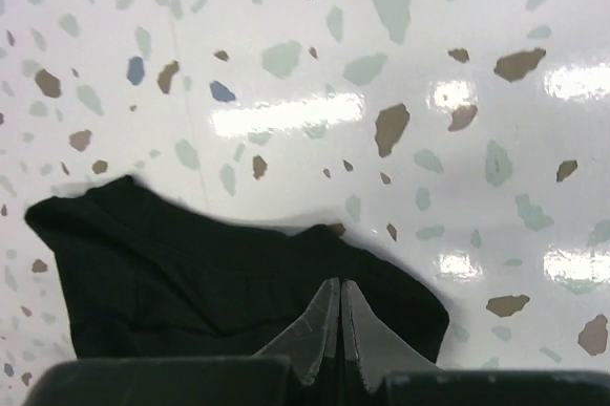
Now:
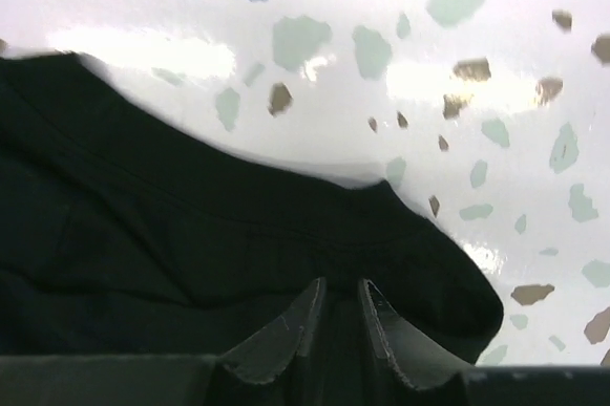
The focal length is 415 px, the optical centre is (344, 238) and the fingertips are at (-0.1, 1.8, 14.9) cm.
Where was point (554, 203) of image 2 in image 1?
[503, 215]
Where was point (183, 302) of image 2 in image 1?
[212, 333]
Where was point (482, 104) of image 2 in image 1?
[409, 139]
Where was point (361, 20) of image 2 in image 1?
[300, 96]
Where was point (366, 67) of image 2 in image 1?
[312, 130]
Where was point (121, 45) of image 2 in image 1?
[159, 153]
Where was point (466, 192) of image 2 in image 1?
[416, 216]
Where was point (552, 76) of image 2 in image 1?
[465, 103]
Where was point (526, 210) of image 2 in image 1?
[477, 225]
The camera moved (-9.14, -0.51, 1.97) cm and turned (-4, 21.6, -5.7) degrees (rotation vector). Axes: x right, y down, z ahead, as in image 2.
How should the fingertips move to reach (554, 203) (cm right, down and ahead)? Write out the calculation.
Match in image 1: (503, 215)
Lens distortion: small
Corrected for the turn = (503, 215) rotated by (4, -21.6, 5.7) degrees = (343, 195)
Parallax in x = 343 − 554 = -211 px
Pixels from centre = 343 − 344 = -1 px
Depth = (focal length × move right − pixels from centre × move ahead) ÷ parallax = (415 × (-9.14) − (-1) × 1.97) ÷ (-211) = (-3793.1 − (-1.97)) ÷ (-211) = -3791.13 ÷ (-211) = 18.0 cm
Right of the camera = (x − centre x) × depth ÷ focal length = (554 − 344) × 18.0 ÷ 415 = 9.1 cm
Down from the camera = (y − centre y) × depth ÷ focal length = (203 − 238) × 18.0 ÷ 415 = -1.5 cm
From the fingertips = (right, down, depth) − fingertips = (9.1, -1.5, 18.0) − (-0.1, 1.8, 14.9) = (9.2, -3.3, 3.1) cm
If I closed now, would that point be between the fingertips? no
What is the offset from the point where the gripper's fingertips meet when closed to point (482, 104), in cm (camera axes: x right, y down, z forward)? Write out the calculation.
Match in image 1: (409, 139)
Lens distortion: small
Corrected for the turn = (409, 139) rotated by (4, -21.6, 5.7) degrees = (262, 106)
Parallax in x = 262 − 482 = -220 px
Pixels from centre = 262 − 344 = -82 px
Depth = (focal length × move right − pixels from centre × move ahead) ÷ parallax = (415 × (-9.14) − (-82) × 1.97) ÷ (-220) = (-3793.1 − (-161.54)) ÷ (-220) = -3631.56 ÷ (-220) = 16.5 cm
Right of the camera = (x − centre x) × depth ÷ focal length = (482 − 344) × 16.5 ÷ 415 = 5.5 cm
Down from the camera = (y − centre y) × depth ÷ focal length = (104 − 238) × 16.5 ÷ 415 = -5.3 cm
From the fingertips = (right, down, depth) − fingertips = (5.5, -5.3, 16.5) − (-0.1, 1.8, 14.9) = (5.6, -7.1, 1.6) cm
If I closed now, would that point be between the fingertips? no
